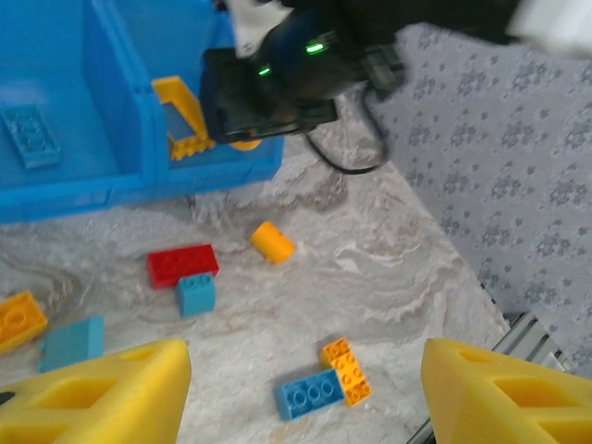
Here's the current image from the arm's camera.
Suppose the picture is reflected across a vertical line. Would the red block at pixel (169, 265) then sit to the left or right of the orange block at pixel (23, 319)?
Left

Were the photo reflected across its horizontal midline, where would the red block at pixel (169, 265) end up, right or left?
Left

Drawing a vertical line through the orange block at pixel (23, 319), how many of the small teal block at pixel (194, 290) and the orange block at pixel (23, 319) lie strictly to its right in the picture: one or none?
One

